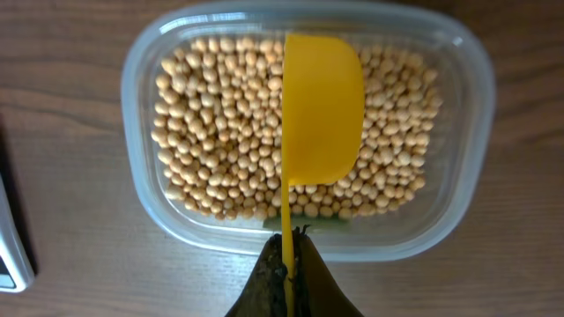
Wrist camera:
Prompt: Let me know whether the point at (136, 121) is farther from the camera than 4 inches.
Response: yes

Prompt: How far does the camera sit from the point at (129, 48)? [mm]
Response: 190 millimeters

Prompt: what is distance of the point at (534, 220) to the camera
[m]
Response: 0.209 meters

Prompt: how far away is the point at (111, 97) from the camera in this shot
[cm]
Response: 20.2 centimeters

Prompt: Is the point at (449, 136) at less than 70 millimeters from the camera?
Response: no

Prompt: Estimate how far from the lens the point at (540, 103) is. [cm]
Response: 18.2 centimeters

